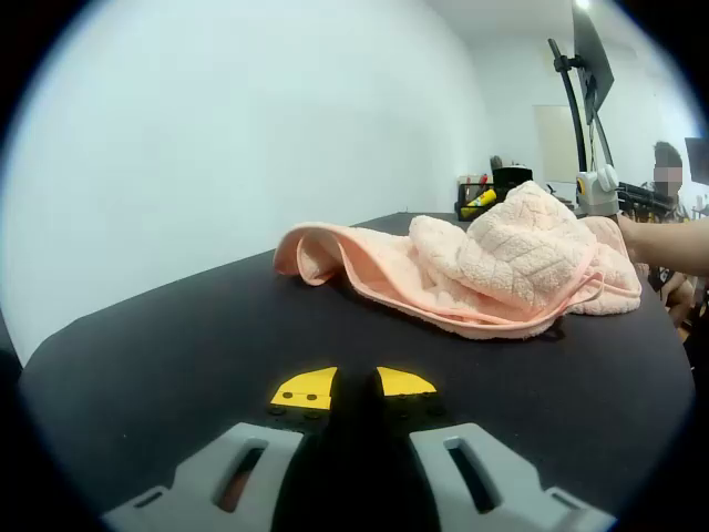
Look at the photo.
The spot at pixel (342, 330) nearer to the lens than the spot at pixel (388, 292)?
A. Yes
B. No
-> A.
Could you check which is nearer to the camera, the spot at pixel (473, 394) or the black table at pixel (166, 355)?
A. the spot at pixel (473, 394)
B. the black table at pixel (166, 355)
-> A.
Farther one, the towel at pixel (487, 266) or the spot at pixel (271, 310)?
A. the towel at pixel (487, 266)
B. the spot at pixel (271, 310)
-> B.
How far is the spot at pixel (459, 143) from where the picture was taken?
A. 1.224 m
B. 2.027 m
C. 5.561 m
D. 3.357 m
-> A.
